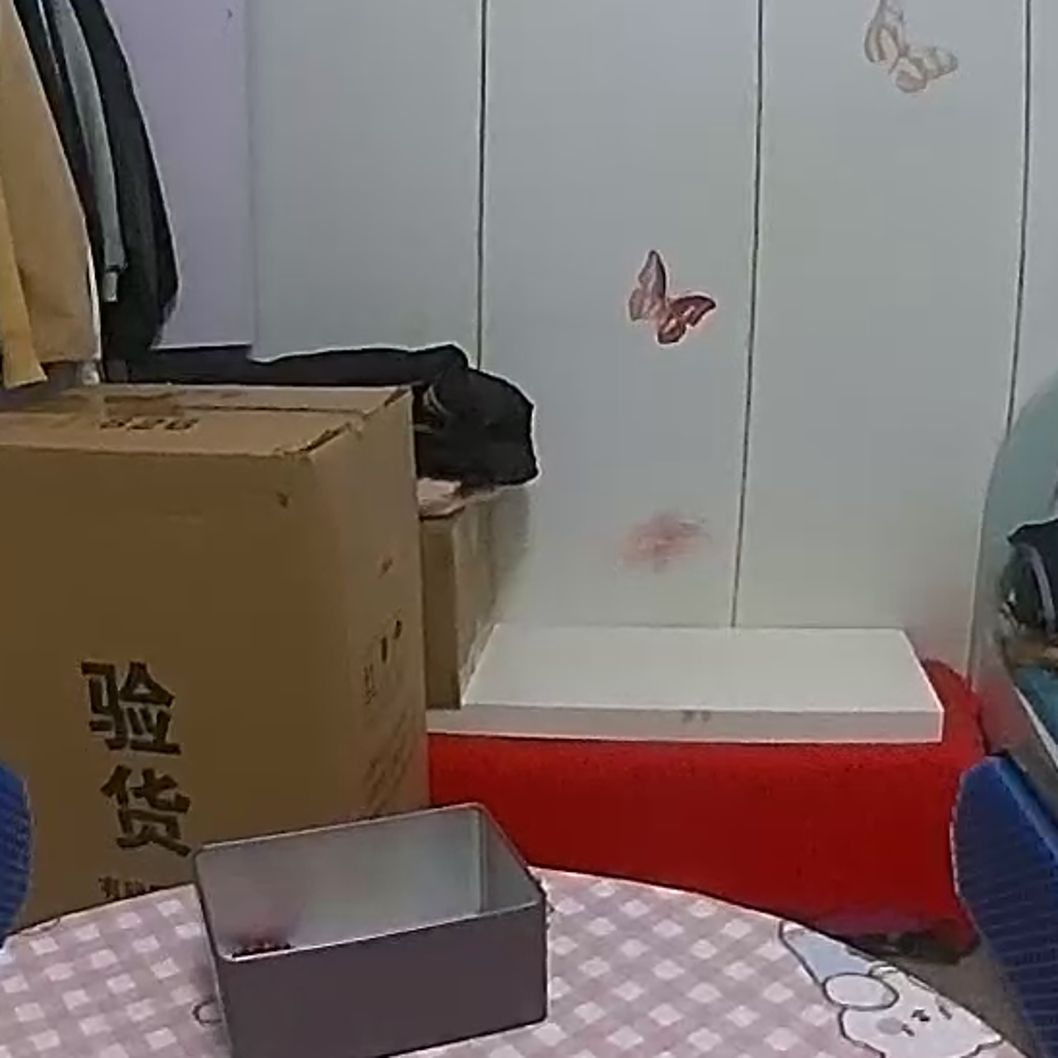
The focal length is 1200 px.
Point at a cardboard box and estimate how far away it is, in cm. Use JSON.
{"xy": [467, 554], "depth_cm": 159.9}
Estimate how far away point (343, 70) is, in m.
1.72
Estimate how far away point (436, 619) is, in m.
1.51
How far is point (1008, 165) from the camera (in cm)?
160.6
